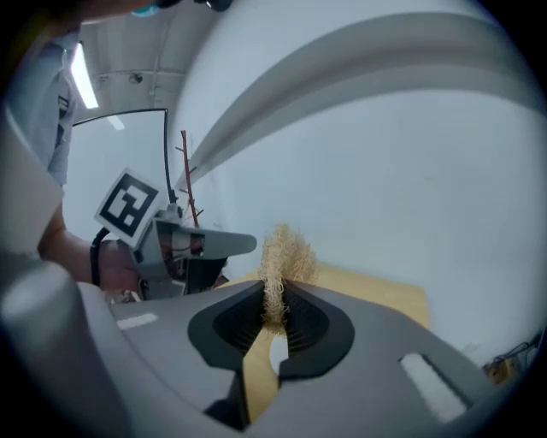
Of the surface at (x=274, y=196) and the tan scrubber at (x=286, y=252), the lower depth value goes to the tan scrubber at (x=286, y=252).
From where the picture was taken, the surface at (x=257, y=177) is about 69.8 cm away.
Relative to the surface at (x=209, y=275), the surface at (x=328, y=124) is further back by 21.2 cm.
